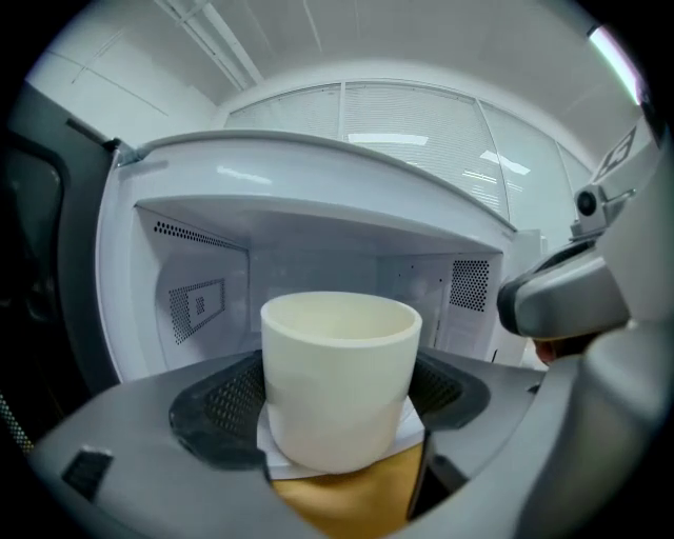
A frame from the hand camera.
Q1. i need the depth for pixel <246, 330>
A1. 0.300 meters.

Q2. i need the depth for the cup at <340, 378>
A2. 0.043 meters.

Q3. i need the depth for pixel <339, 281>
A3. 0.359 meters.

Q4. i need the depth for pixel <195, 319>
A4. 0.153 meters.

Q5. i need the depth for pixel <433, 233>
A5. 0.093 meters.

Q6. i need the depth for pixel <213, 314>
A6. 0.202 meters.

